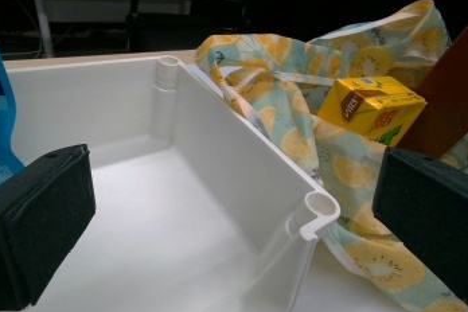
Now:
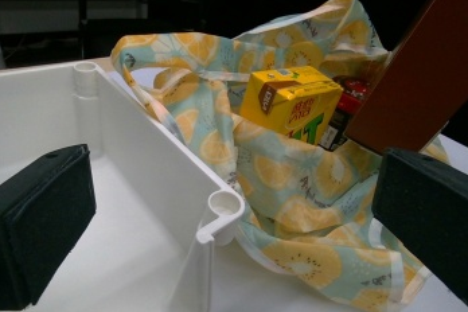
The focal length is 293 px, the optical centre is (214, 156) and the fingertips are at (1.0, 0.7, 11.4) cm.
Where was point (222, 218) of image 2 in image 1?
[322, 218]
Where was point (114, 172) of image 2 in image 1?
[183, 163]
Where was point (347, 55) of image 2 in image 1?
[417, 63]
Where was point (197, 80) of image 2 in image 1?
[271, 79]
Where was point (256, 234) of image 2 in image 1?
[340, 231]
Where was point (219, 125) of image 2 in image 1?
[299, 123]
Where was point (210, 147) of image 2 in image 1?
[291, 143]
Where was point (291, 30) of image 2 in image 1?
[358, 38]
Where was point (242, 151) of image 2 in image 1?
[320, 150]
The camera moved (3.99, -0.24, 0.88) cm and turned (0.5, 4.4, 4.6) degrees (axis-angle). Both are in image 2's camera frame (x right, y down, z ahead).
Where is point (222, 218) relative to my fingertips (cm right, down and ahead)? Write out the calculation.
Same point in image 1: (322, 218)
Lens distortion: small
Corrected for the turn = (322, 218) rotated by (-0.5, -4.4, -4.6) degrees = (302, 211)
Disparity in x = 302 − 222 = 80 px
Pixels from centre = 302 − 214 = 88 px
Depth = (focal length × move right − pixels from centre × move ahead) / disparity = (293 × 3.99 − 88 × 0.88) / 80 = (1169.07 − 77.44) / 80 = 1091.63 / 80 = 13.6 cm
Right of the camera = (x − centre x) × depth / focal length = (222 − 214) × 13.6 / 293 = 0.4 cm
Down from the camera = (y − centre y) × depth / focal length = (218 − 156) × 13.6 / 293 = 2.9 cm
From the fingertips = (right, down, depth) − fingertips = (0.4, 2.9, 13.6) − (1.0, 0.7, 11.4) = (-0.6, 2.2, 2.2) cm
Would the fingertips close on that exact spot? no
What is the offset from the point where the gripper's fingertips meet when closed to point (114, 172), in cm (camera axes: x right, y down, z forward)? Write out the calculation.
Same point in image 1: (183, 163)
Lens distortion: small
Corrected for the turn = (183, 163) rotated by (-0.5, -4.4, -4.6) degrees = (161, 169)
Disparity in x = 161 − 114 = 47 px
Pixels from centre = 161 − 214 = -53 px
Depth = (focal length × move right − pixels from centre × move ahead) / disparity = (293 × 3.99 − (-53) × 0.88) / 47 = (1169.07 − (-46.64)) / 47 = 1215.71 / 47 = 25.9 cm
Right of the camera = (x − centre x) × depth / focal length = (114 − 214) × 25.9 / 293 = -8.8 cm
Down from the camera = (y − centre y) × depth / focal length = (172 − 156) × 25.9 / 293 = 1.4 cm
From the fingertips = (right, down, depth) − fingertips = (-8.8, 1.4, 25.9) − (1.0, 0.7, 11.4) = (-9.8, 0.7, 14.5) cm
Would the fingertips close on that exact spot? no
